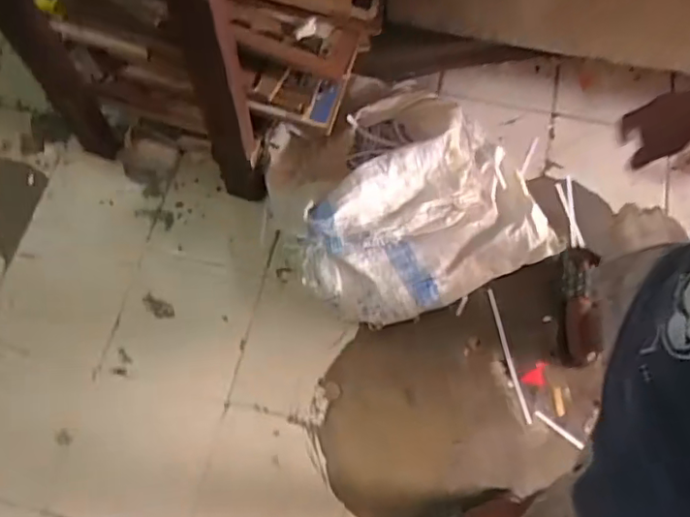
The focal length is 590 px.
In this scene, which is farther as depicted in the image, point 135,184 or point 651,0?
point 135,184

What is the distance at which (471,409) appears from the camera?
127.1cm

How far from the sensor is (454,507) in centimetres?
118.6

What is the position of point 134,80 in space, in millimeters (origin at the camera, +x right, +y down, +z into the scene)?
(-442, -373, 1232)

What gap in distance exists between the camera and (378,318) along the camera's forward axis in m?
1.277

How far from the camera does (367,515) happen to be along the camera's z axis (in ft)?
3.915

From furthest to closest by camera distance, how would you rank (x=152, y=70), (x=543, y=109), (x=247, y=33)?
(x=543, y=109) > (x=152, y=70) > (x=247, y=33)

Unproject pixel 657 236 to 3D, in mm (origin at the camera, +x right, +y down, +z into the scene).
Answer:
(749, -52, 1406)

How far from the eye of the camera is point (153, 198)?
1.451 metres

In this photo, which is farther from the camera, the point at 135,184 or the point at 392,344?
the point at 135,184

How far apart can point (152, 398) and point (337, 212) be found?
57.5 cm

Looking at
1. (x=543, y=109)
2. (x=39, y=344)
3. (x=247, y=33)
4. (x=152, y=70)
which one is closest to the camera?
(x=247, y=33)

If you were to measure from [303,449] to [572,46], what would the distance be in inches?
42.25

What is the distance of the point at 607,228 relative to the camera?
1.430m

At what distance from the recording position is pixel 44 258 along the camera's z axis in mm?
1398

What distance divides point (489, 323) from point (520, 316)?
0.075 m

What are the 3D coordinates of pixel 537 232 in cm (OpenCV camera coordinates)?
(43.4, -5.8, 132.3)

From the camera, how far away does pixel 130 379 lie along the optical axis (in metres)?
1.292

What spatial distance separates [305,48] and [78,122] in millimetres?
668

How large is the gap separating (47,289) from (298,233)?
62.5cm

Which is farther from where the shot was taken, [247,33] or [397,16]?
[397,16]

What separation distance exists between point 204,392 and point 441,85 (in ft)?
3.207

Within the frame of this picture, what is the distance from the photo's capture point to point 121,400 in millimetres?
1275
